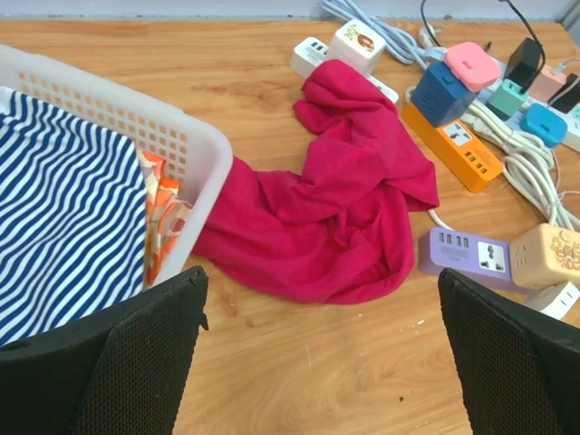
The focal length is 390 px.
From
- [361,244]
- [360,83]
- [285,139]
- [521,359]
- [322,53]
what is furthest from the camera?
[322,53]

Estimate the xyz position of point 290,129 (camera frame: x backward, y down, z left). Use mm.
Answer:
(-517, -116, -2)

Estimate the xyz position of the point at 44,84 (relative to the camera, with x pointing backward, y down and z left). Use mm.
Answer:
(-372, -121, 222)

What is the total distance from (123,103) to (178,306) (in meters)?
0.297

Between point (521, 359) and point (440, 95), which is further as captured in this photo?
point (440, 95)

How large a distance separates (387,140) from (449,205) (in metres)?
0.159

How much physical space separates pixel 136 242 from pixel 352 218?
8.61 inches

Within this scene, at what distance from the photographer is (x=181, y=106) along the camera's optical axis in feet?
1.649

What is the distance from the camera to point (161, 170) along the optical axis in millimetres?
398

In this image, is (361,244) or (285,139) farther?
(285,139)

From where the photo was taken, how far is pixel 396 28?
2.016ft

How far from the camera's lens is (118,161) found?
0.382 metres

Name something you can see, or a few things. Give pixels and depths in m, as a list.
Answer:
- purple strip (465,254): 0.435 m

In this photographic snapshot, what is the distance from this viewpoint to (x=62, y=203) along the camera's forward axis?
14.38 inches

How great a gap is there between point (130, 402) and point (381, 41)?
50.5cm

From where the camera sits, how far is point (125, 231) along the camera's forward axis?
1.167 ft

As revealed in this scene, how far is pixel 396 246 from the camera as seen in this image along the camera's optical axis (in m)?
0.408

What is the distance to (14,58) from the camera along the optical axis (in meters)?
0.362
